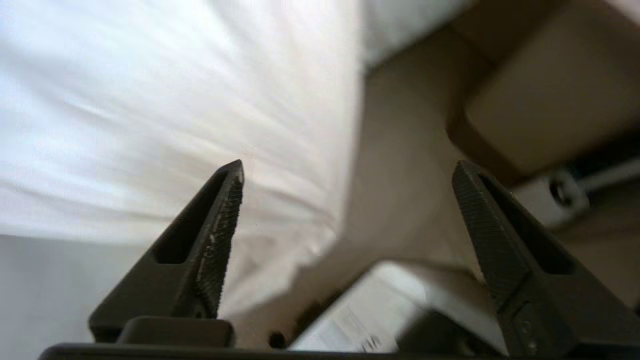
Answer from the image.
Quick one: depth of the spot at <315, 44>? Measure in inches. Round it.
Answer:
Maybe 9 in.
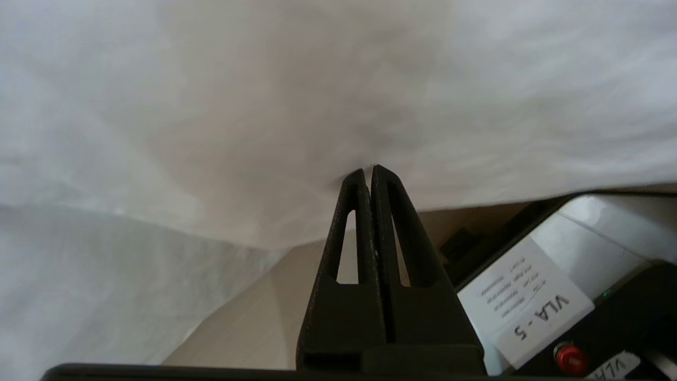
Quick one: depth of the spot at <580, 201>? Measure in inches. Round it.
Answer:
Maybe 12 in.
